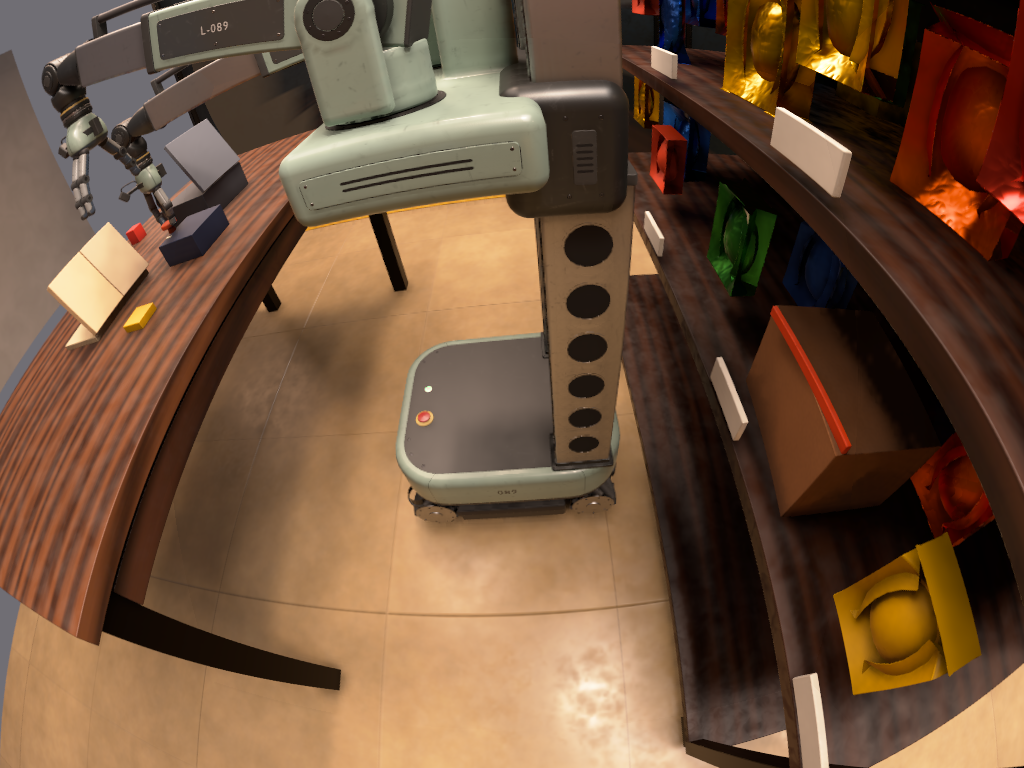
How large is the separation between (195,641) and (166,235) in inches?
42.64

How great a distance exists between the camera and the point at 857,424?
0.388 meters

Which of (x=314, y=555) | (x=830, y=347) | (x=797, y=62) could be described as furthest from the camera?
(x=314, y=555)

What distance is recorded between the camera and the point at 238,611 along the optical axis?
1.034 m

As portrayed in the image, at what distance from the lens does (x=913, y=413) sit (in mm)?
381

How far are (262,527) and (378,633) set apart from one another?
546 millimetres

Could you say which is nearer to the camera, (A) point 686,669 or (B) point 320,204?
(B) point 320,204

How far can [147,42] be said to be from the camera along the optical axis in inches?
11.40

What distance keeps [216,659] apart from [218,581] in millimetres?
744

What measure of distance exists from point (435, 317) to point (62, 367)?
53.92 inches

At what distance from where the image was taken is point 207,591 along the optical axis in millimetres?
1074

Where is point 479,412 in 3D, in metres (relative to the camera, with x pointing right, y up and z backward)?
(-0.082, -0.072, -1.109)

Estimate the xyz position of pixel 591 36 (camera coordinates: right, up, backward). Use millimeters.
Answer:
(82, 360, -352)

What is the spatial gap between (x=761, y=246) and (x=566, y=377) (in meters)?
0.392

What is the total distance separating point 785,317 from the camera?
505 millimetres

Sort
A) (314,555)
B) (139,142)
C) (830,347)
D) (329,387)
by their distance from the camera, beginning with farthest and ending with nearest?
(329,387) > (314,555) > (139,142) > (830,347)

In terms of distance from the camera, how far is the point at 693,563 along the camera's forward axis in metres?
0.947

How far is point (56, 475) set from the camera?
42.7 centimetres

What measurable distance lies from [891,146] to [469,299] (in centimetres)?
159.2

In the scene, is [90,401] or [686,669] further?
[686,669]

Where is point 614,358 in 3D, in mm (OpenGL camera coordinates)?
(169, 42, -714)

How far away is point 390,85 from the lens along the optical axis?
357 millimetres

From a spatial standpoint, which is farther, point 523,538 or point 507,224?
point 507,224
